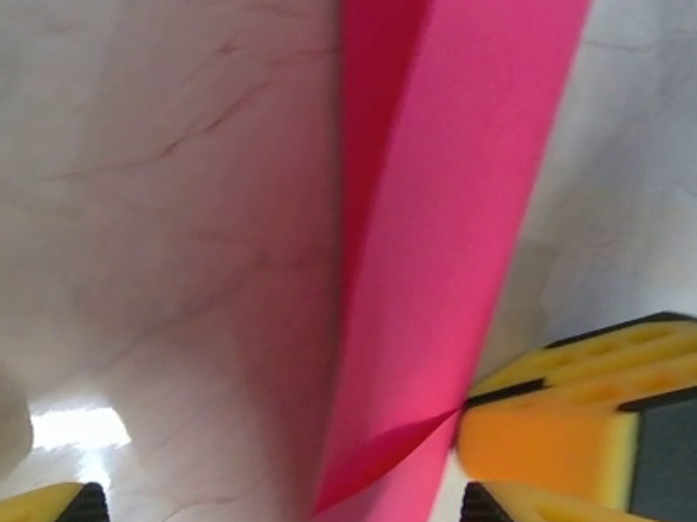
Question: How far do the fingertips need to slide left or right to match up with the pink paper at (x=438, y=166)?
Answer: Estimate: 0.030 meters right.

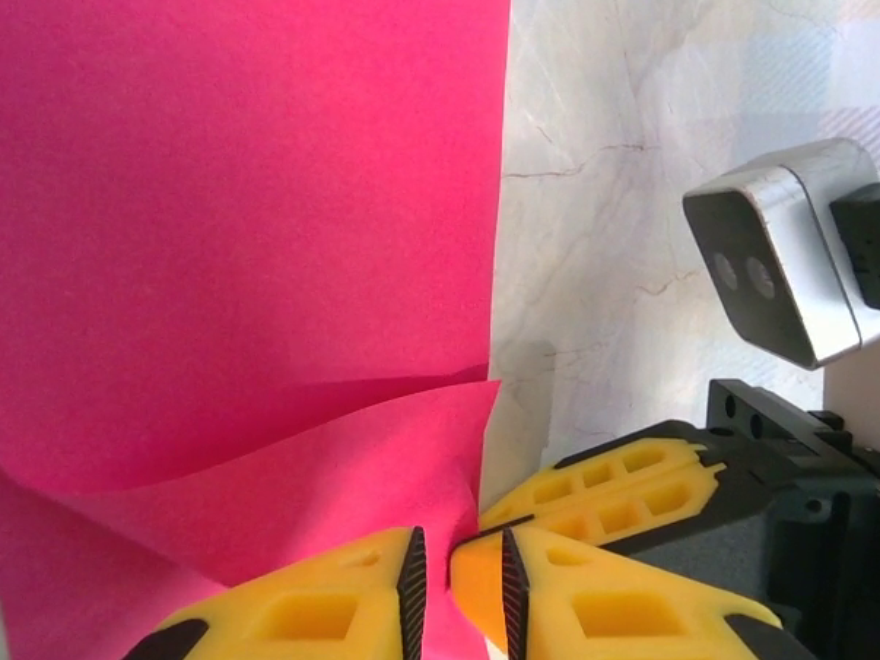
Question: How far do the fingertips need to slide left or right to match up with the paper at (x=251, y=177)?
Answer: Estimate: 0.033 meters left.

